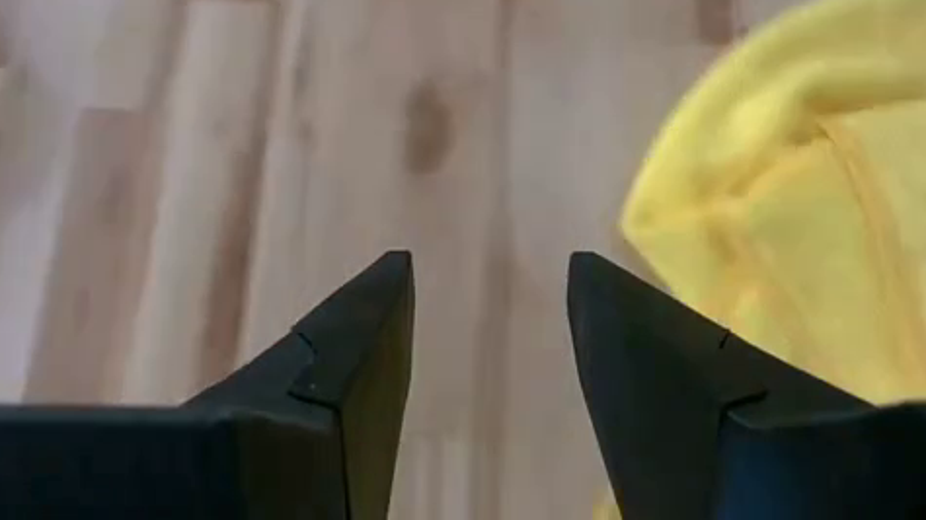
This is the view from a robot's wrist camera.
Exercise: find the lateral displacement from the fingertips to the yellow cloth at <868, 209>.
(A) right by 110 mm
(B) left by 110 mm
(A) right by 110 mm
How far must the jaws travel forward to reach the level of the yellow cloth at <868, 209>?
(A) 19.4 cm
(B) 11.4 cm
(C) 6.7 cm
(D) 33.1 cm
(C) 6.7 cm
